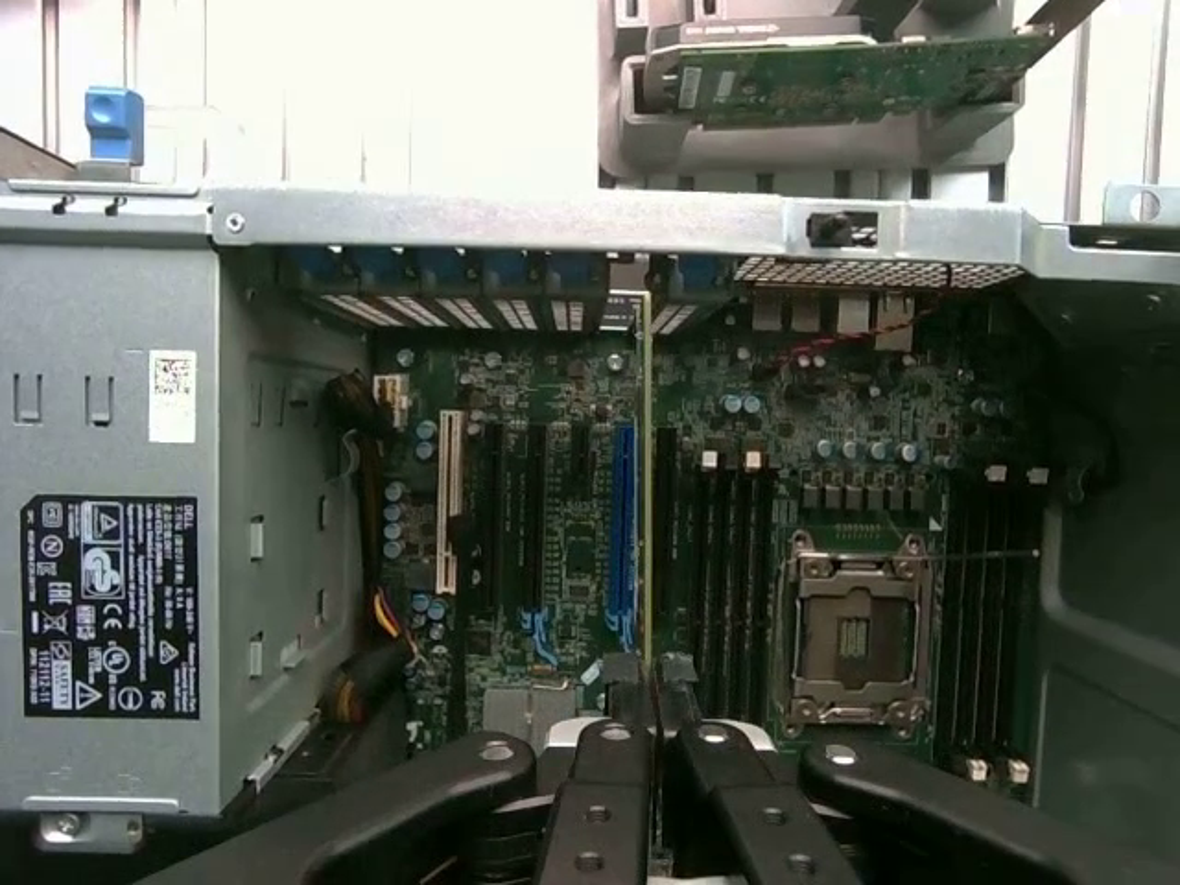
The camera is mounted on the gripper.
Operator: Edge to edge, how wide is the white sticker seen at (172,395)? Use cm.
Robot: Approximately 1.3 cm
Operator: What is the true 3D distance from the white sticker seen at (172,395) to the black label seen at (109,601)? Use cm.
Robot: Approximately 6.2 cm
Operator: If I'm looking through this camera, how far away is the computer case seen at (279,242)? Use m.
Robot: Approximately 0.196 m
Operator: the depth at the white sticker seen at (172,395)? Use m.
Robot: Approximately 0.202 m
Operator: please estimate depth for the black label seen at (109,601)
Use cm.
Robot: Approximately 20.4 cm
